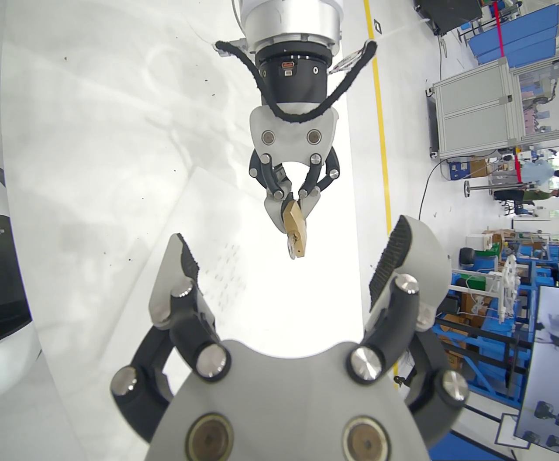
The image puts the padlock at (298, 229) at a depth of seven inches.
Measured from the camera, point (263, 15) is five inches away.
The direct distance between the padlock at (298, 229) and point (267, 311) works out to eleven inches.
The distance from the camera to point (267, 311) is fifteen inches.
Point (464, 208) lies at roughly one hundred forty inches from the camera.
The direct distance between point (127, 170) and point (464, 208) works out to one hundred eighty-eight inches.
Point (139, 116) appears at a camera distance of eleven inches.
The image puts point (188, 24) at a depth of twelve inches.
